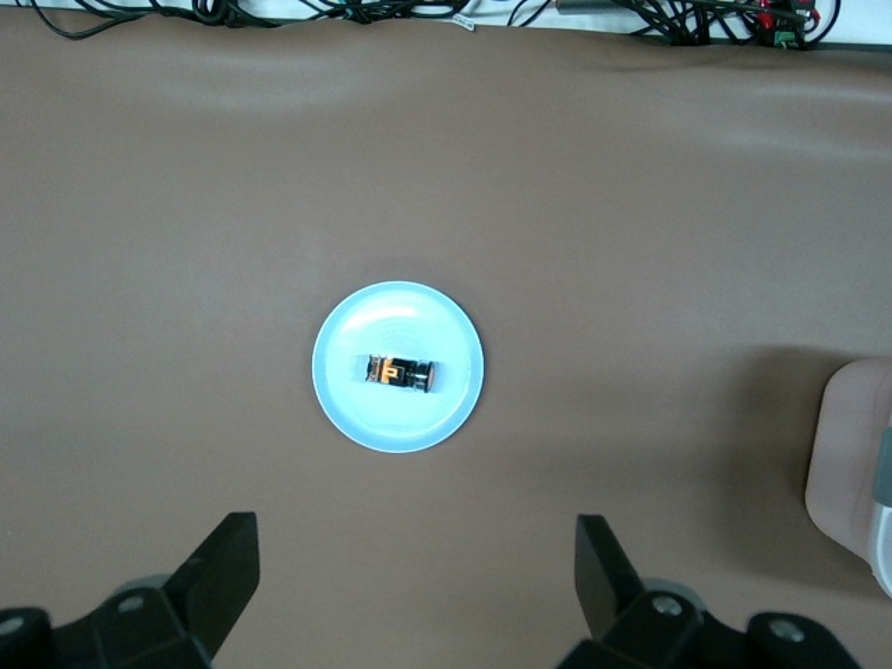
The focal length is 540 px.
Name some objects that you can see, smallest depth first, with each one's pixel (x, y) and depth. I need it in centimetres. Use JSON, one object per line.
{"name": "white plastic container", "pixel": [849, 487], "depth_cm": 50.1}
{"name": "small black orange battery", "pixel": [397, 372], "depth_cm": 56.8}
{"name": "blue plate", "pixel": [414, 321], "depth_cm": 59.8}

